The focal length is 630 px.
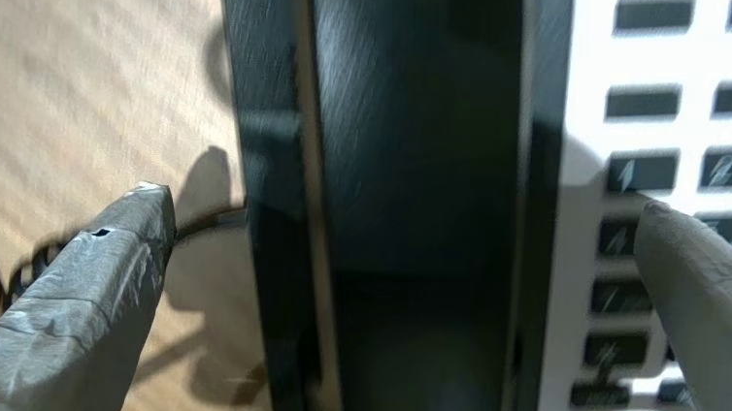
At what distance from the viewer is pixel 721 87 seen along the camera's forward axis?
0.142 m

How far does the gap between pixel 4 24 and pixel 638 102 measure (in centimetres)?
16.3

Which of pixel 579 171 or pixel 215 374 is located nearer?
pixel 579 171

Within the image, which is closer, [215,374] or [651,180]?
[651,180]

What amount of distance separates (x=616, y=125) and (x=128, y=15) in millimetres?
127

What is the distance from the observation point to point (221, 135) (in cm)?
17.8

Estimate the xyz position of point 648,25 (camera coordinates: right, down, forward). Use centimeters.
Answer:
(6.0, -3.8, 13.8)

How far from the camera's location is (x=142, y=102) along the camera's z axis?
177mm

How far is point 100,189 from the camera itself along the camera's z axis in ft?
0.607

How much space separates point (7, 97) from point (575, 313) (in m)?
0.164

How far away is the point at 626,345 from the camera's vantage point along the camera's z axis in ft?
0.516

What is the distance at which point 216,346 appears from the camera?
0.199 metres

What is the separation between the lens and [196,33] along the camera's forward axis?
0.171 metres

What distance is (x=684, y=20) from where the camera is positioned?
0.137 metres

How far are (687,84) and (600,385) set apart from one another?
75mm

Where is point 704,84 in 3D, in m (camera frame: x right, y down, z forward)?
(0.074, -0.026, 0.142)
